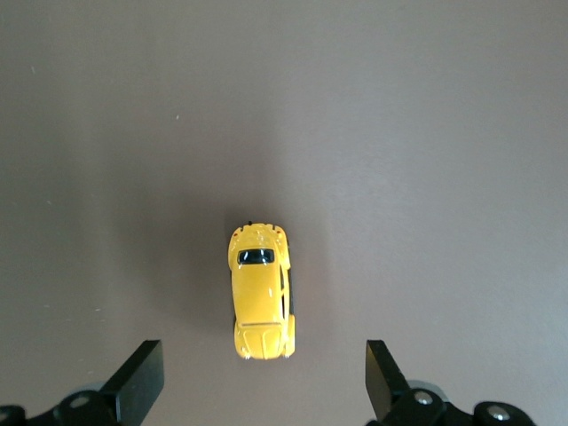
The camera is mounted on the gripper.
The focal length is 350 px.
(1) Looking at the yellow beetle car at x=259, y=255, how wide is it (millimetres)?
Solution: 44 millimetres.
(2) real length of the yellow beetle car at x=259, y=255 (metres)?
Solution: 0.101 metres.
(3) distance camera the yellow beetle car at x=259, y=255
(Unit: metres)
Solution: 0.241 metres.
